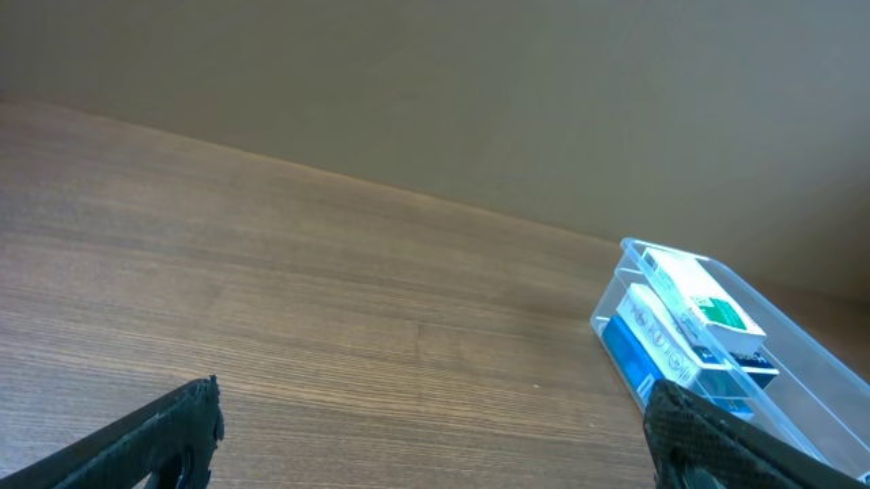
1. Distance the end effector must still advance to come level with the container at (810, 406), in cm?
About 18.9 cm along the axis.
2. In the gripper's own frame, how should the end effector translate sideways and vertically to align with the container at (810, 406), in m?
Go 0.302 m to the right and 0.200 m down.
